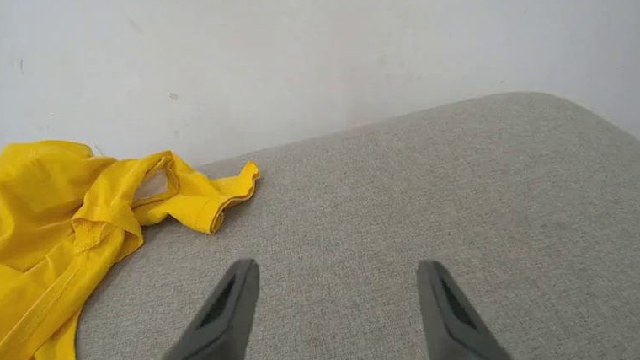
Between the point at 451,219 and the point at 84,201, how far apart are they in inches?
11.05

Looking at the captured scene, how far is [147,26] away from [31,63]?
0.484ft

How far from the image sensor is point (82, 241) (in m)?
0.32

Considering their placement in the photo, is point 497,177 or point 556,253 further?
point 497,177

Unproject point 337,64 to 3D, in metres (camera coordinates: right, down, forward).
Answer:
(0.022, -0.146, 0.544)

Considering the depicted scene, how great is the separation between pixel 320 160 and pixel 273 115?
0.641 ft

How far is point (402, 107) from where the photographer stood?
0.58m

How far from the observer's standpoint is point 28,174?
322mm

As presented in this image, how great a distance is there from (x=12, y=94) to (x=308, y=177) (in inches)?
16.13

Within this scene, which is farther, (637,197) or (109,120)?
(109,120)

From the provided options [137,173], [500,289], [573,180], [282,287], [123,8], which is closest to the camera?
[500,289]

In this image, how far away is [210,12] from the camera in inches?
19.70

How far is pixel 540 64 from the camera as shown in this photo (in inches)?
22.29

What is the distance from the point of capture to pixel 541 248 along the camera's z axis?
0.25 metres

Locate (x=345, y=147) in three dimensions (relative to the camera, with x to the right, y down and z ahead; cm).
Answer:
(2.5, -3.1, 41.8)

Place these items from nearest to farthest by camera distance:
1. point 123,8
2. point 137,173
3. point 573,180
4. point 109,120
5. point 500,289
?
point 500,289, point 573,180, point 137,173, point 123,8, point 109,120

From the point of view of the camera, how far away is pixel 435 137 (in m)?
0.40

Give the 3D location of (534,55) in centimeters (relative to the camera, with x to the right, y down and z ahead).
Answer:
(28.6, -16.7, 55.7)

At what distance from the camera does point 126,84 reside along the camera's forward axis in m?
0.53

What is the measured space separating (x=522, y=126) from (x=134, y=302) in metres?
0.36

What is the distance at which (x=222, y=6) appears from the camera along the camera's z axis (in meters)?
0.50

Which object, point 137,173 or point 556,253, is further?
point 137,173

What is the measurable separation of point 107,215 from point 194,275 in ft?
0.30
